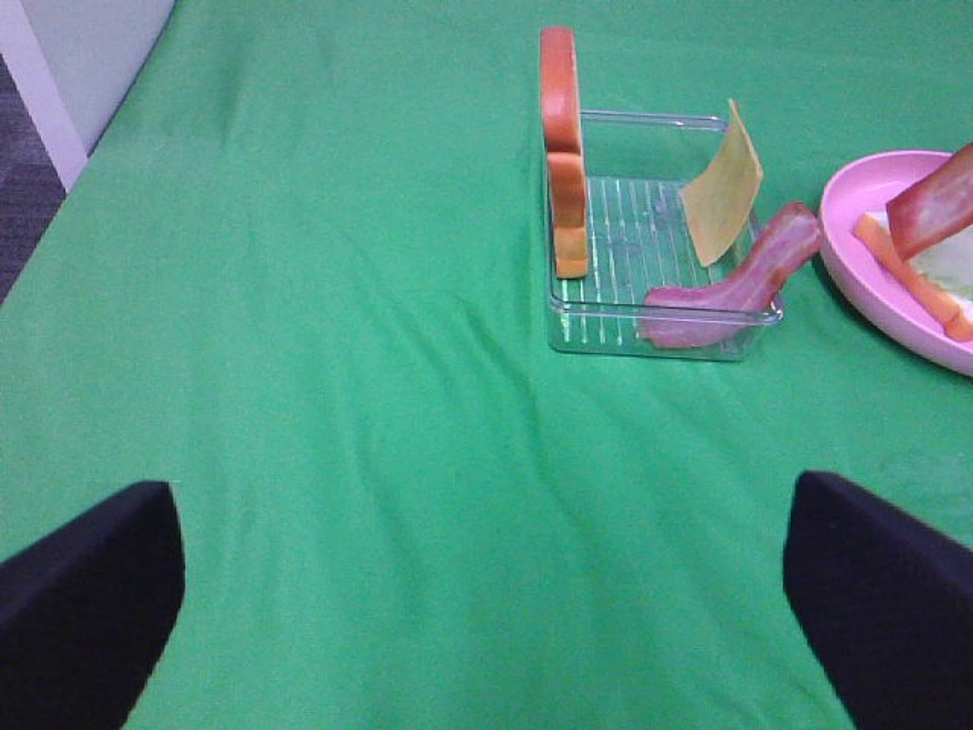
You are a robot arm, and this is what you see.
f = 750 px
Q: Where is the bacon near 792,236 left-right relative to the gripper fingers, and how far? Answer in centimeters. Answer in JSON. Count right as positive.
A: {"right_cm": 18.0}
Q: How far ahead of the fingertips, along the gripper's axis, is the bacon near 792,236? Answer in centimeters. Answer in JSON.
A: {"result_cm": 31.5}
